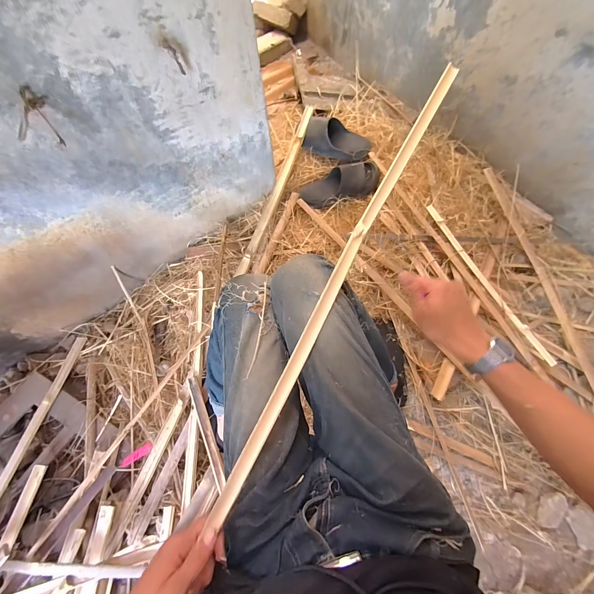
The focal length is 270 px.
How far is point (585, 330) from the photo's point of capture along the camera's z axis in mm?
826

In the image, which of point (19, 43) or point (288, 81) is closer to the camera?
point (19, 43)

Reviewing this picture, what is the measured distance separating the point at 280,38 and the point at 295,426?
173.3 centimetres

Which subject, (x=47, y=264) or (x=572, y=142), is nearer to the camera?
(x=47, y=264)

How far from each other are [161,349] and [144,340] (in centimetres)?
5.7

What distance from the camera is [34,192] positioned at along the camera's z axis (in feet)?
1.786

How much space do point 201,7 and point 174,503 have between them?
1.063 metres

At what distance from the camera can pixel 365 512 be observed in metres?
0.371

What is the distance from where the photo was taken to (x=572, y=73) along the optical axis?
0.725m

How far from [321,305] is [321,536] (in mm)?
307

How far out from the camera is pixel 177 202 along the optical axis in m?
0.771

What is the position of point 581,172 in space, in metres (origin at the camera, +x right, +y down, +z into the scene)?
(0.855, -0.374, 0.823)

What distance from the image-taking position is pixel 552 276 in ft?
2.712

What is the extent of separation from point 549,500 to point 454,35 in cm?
136.8

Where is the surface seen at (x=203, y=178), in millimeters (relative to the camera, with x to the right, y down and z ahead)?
(-259, -330, 762)

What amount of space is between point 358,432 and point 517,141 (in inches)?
43.39

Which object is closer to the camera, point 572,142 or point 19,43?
point 19,43

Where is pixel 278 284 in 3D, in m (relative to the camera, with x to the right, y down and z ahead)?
(-0.032, -0.021, 0.461)

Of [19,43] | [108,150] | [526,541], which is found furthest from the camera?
[526,541]

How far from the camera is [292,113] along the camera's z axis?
3.892ft

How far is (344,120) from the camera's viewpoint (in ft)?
3.390

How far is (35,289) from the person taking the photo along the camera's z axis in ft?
2.343

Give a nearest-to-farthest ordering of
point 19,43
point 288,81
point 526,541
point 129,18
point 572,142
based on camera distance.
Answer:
point 19,43 < point 129,18 < point 526,541 < point 572,142 < point 288,81
